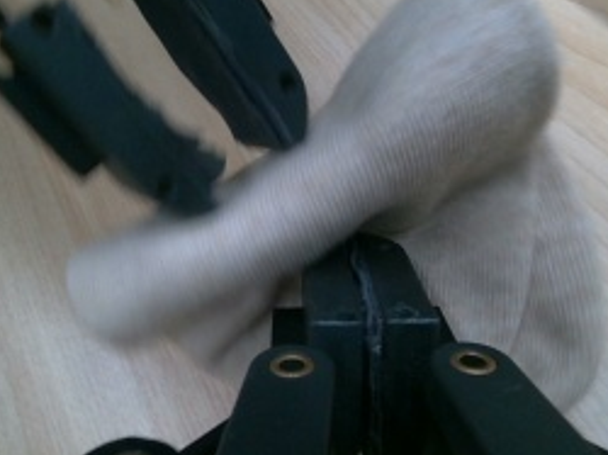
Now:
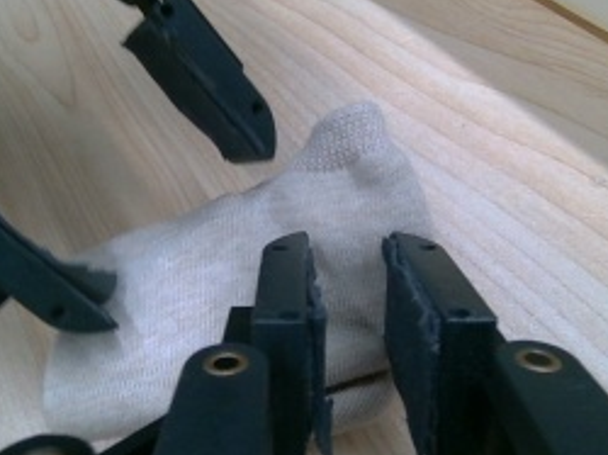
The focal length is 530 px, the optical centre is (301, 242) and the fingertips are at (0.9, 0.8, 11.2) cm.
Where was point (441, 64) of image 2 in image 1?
out of view
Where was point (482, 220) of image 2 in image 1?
[557, 144]
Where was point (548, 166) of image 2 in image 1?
out of view
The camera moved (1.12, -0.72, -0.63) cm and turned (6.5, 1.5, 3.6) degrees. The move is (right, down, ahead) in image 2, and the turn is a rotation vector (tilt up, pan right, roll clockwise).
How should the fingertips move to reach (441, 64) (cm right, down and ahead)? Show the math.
In image 1: out of view, so can't triangulate
Depth ≈ 17.5 cm
Right of the camera = (x − centre x) × depth ÷ focal length = (441 − 301) × 17.5 ÷ 530 = 4.6 cm
Down from the camera = (y − centre y) × depth ÷ focal length = (64 − 242) × 17.5 ÷ 530 = -5.9 cm
From the fingertips = (right, down, depth) − fingertips = (4.6, -5.9, 17.5) − (0.9, 0.8, 11.2) = (3.7, -6.7, 6.3) cm
Is that point where the fingertips would close? no
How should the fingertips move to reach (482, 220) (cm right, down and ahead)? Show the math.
In image 1: (557, 144)
Lens distortion: small
Without the rotation = (557, 144) rotated by (-6.5, -1.5, -3.6) degrees = (532, 191)
Shift in x = 532 − 482 = 50 px
Pixels from centre = 532 − 301 = 231 px
Depth = (focal length × move right − pixels from centre × move ahead) ÷ shift = (530 × 1.12 − 231 × (-0.63)) ÷ 50 = (593.6 − (-145.53)) ÷ 50 = 739.13 ÷ 50 = 14.8 cm
Right of the camera = (x − centre x) × depth ÷ focal length = (482 − 301) × 14.8 ÷ 530 = 5.1 cm
Down from the camera = (y − centre y) × depth ÷ focal length = (220 − 242) × 14.8 ÷ 530 = -0.6 cm
From the fingertips = (right, down, depth) − fingertips = (5.1, -0.6, 14.8) − (0.9, 0.8, 11.2) = (4.2, -1.4, 3.6) cm
Is that point where the fingertips would close? no
